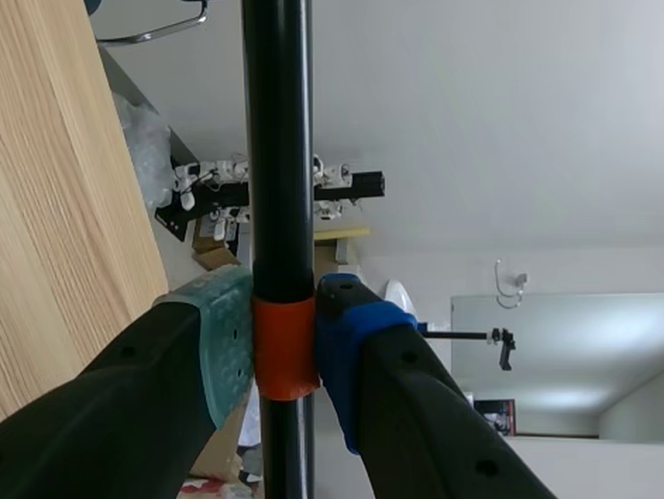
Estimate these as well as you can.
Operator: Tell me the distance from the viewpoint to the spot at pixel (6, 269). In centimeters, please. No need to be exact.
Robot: 39
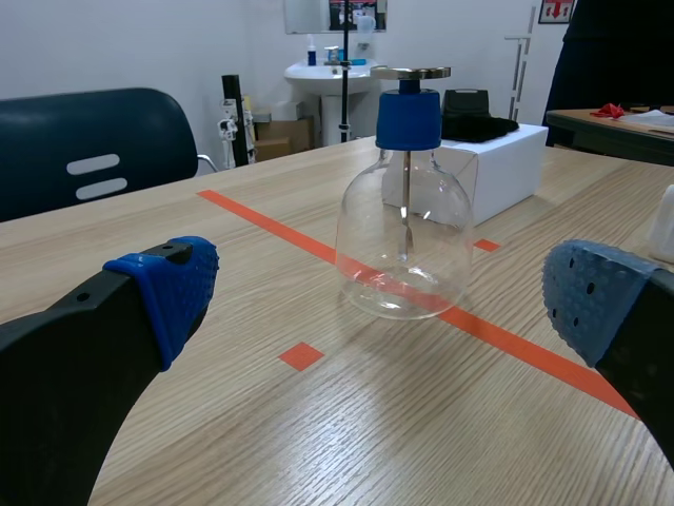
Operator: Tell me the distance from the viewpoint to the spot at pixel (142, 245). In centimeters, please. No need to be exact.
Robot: 39
